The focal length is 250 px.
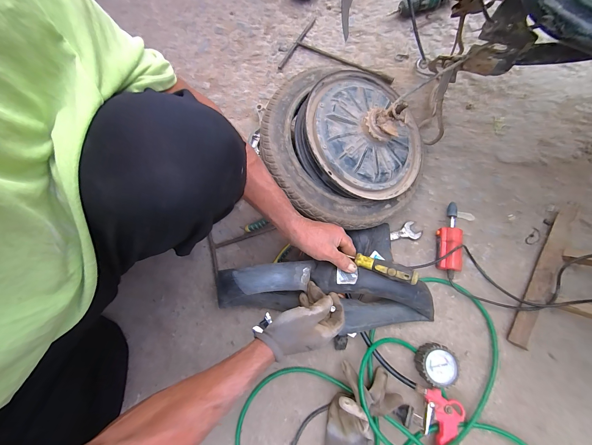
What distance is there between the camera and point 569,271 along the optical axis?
0.529 metres

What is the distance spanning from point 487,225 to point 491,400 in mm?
348

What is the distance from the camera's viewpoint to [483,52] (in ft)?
1.325

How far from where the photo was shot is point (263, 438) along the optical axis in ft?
1.554

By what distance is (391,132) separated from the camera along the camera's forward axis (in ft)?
1.396

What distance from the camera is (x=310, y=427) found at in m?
0.480

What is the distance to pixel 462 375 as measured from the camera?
1.604 feet

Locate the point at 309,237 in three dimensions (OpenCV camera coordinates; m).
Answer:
(0.023, 0.025, 0.411)

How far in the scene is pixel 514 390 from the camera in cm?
48.3

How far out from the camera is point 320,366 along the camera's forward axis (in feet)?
1.630

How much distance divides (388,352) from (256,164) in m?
0.445

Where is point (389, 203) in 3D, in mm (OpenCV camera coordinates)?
(180, -37, 483)

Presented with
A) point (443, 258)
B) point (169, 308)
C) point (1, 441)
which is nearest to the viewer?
point (1, 441)

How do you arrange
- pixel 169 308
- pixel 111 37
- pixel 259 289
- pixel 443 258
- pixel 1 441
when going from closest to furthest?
pixel 111 37 → pixel 1 441 → pixel 259 289 → pixel 443 258 → pixel 169 308

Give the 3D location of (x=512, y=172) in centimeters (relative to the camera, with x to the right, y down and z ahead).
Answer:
(51.2, -11.8, 59.1)

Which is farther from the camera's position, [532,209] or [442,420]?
[532,209]

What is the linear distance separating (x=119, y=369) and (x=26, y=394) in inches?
10.39

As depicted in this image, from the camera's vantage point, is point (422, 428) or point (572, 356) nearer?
point (422, 428)

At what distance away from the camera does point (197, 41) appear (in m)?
0.712

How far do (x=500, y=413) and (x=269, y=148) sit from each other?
0.656 m

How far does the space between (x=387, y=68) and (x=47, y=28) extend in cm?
70.6

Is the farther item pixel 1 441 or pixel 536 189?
pixel 536 189

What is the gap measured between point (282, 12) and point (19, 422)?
3.197 feet
